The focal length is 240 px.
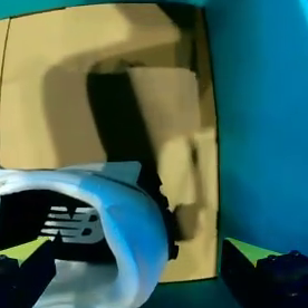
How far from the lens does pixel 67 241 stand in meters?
0.158

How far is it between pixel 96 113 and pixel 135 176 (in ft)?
0.227

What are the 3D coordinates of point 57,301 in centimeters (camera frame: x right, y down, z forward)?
(-5.6, 8.8, 11.2)

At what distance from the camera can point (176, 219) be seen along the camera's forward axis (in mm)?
208

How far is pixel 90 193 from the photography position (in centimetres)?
11.1

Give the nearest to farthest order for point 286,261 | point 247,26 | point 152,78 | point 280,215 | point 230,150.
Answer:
point 286,261, point 280,215, point 247,26, point 230,150, point 152,78

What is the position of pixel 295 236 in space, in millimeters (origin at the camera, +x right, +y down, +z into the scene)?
(74, 42, 102)

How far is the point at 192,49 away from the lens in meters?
0.214

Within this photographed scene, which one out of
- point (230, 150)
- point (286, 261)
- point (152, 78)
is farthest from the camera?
point (152, 78)

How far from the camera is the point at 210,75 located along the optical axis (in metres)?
0.215

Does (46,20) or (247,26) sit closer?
(247,26)

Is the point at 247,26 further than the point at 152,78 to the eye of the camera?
No

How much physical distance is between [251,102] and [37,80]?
189mm

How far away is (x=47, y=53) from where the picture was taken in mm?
201

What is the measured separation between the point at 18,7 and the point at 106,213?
23.2 centimetres

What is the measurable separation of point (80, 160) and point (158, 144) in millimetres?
71

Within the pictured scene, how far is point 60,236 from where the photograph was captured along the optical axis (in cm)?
15.8

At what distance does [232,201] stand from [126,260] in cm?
12.4

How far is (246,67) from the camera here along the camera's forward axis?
15.1 centimetres

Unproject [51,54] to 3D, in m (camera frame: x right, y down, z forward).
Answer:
(-0.099, -0.098, 0.201)

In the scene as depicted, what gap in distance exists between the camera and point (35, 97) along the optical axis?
199 millimetres

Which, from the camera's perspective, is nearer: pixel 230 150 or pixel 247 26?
pixel 247 26

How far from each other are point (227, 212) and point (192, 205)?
0.032m
